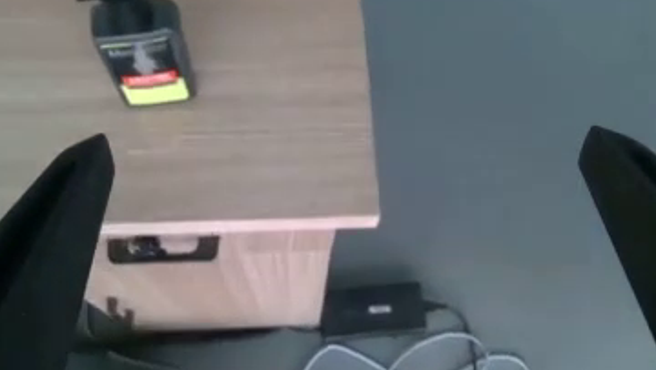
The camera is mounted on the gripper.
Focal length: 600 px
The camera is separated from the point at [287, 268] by 68.3 centimeters.
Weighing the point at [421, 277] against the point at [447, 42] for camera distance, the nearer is the point at [421, 277].
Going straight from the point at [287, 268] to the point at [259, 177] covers 21.7 centimeters.
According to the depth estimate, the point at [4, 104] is 50.4 centimeters from the camera.
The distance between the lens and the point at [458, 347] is 116.9 centimeters.
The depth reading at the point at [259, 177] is 49.2 centimeters.
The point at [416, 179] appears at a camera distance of 129.8 centimeters.
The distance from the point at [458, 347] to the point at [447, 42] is 71.5 centimeters.
